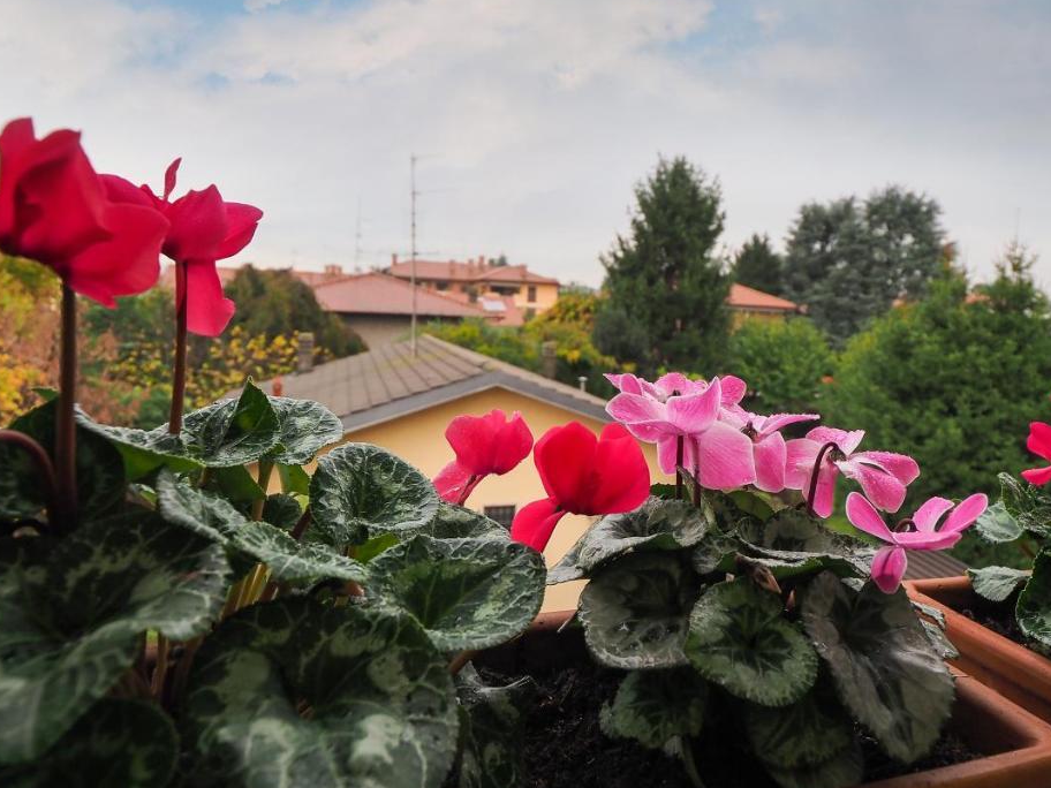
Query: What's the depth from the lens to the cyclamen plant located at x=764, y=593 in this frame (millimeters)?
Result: 429mm.
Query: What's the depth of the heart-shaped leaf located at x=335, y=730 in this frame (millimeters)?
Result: 371mm.
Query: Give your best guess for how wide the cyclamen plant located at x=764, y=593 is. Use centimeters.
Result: 21.4cm.
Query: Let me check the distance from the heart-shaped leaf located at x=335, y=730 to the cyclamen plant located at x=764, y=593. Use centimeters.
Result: 19.4cm.
